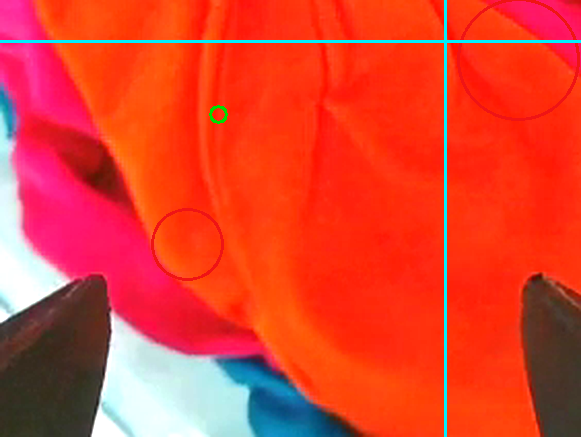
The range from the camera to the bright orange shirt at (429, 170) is 177 mm.
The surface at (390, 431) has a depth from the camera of 199 mm.
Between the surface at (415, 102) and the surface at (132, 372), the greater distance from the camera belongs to the surface at (132, 372).
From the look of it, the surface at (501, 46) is 169 mm from the camera.
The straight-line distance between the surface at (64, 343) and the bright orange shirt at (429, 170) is 89 mm.
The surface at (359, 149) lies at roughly 181 mm from the camera.
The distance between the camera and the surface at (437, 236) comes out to 181 mm.
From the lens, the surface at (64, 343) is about 124 mm away.
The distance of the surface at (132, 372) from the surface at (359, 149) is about 152 mm.
